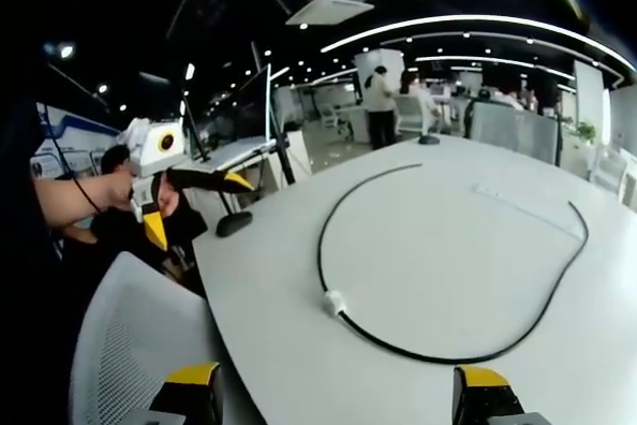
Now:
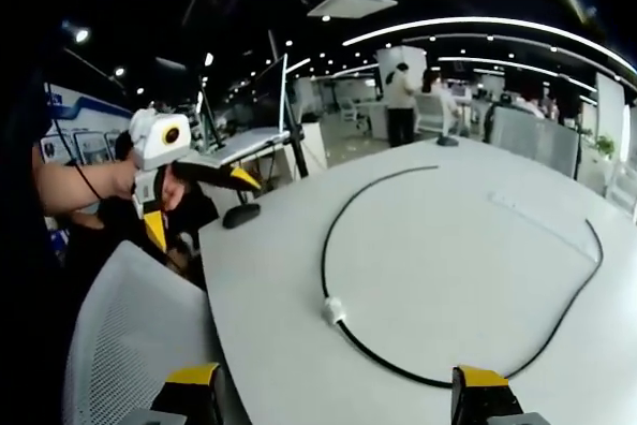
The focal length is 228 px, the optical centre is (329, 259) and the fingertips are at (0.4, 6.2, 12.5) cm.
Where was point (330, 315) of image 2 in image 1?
[331, 307]
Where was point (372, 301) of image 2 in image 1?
[369, 291]
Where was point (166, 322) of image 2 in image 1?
[168, 329]
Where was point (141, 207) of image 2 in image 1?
[139, 210]
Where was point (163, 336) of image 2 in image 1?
[166, 342]
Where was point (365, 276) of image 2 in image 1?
[360, 269]
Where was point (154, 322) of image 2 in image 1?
[156, 329]
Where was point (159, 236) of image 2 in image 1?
[160, 236]
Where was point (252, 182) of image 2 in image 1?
[248, 186]
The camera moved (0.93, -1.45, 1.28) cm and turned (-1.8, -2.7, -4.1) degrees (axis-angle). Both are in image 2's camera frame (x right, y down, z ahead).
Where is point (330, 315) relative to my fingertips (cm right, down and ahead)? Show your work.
Match in image 1: (331, 307)
Lens distortion: small
Corrected for the turn = (331, 307) rotated by (1.8, 2.7, 4.1) degrees = (339, 300)
Parallax in y = 300 - 315 = -15 px
Pixels from centre = 300 - 259 = 41 px
Depth = (focal length * move down - pixels from centre * move ahead) / parallax = (228 * (-1.45) - 41 * 1.28) / (-15) = (-330.6 - 52.48) / (-15) = -383.08 / (-15) = 25.5 cm
Right of the camera = (x - centre x) * depth / focal length = (330 - 329) * 25.5 / 228 = 0.1 cm
Down from the camera = (y - centre y) * depth / focal length = (315 - 259) * 25.5 / 228 = 6.3 cm
Offset = (right, down, depth) - fingertips = (0.1, 6.3, 25.5) - (0.4, 6.2, 12.5) = (-0.3, 0.1, 13.0) cm
Between the fingers? no
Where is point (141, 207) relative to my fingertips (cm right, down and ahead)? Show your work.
Match in image 1: (139, 210)
Lens distortion: too large to triangulate
Estimated depth: about 19.0 cm
Right of the camera: about -21.7 cm
Down from the camera: about -5.9 cm
Offset = (right, down, depth) - fingertips = (-21.7, -5.9, 19.0) - (0.4, 6.2, 12.5) = (-22.1, -12.1, 6.5) cm
Between the fingers? no
